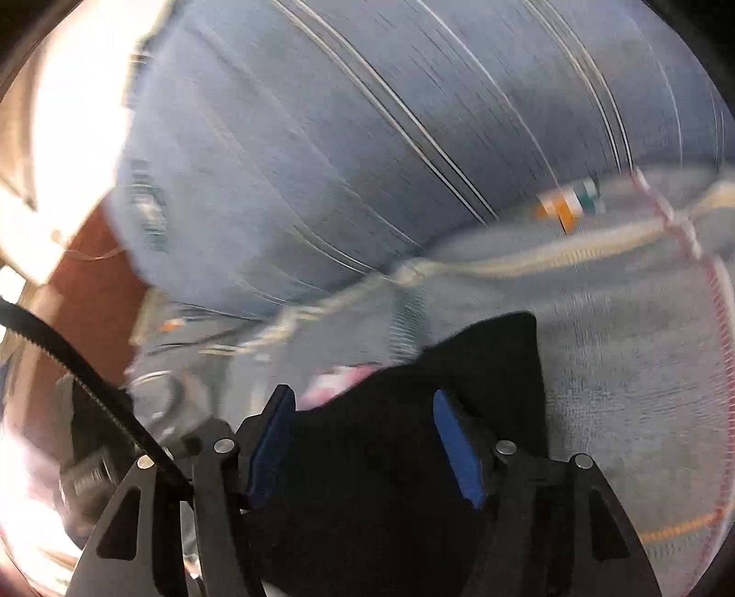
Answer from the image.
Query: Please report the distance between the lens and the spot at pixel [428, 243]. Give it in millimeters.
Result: 263mm
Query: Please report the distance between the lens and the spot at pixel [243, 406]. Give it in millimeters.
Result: 366mm
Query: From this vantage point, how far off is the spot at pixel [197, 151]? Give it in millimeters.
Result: 249mm
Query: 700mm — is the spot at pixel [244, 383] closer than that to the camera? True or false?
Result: true
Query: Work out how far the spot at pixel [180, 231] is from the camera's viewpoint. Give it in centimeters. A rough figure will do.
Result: 36cm
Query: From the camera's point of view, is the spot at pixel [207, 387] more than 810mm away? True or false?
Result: false
